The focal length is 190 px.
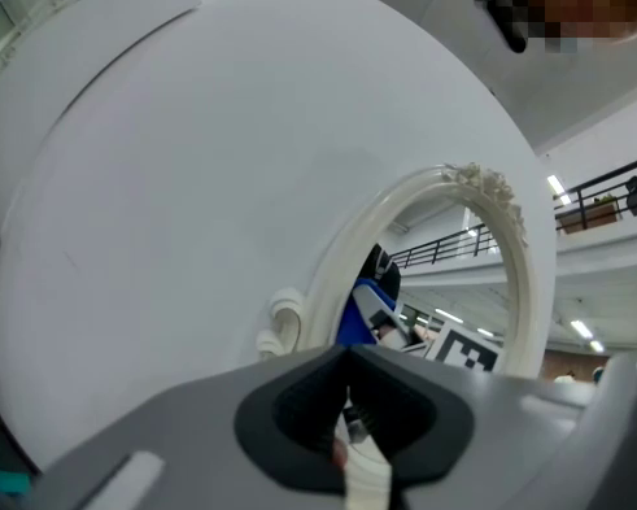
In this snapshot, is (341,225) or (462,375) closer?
(462,375)

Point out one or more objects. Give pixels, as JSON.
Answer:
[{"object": "mirror", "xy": [479, 293]}]

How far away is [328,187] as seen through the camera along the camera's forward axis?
296 mm

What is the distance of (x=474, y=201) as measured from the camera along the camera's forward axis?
1.139 ft

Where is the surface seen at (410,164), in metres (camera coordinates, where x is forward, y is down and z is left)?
(0.323, -0.172, -0.171)

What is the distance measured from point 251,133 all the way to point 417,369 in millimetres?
386

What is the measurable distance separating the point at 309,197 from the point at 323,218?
0.130 feet

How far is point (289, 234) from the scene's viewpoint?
0.28 metres

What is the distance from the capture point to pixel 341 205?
292 millimetres

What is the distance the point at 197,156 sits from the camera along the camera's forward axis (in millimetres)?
290

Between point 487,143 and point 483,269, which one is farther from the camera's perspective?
point 483,269

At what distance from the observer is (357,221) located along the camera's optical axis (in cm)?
27.6

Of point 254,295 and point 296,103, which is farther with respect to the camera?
point 296,103

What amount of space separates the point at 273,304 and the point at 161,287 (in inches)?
6.73

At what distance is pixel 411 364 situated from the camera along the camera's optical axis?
0.08 metres

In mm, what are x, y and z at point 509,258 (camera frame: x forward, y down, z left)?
(355, 13, -469)

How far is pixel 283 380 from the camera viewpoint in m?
0.07

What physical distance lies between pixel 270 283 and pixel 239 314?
6.0 centimetres
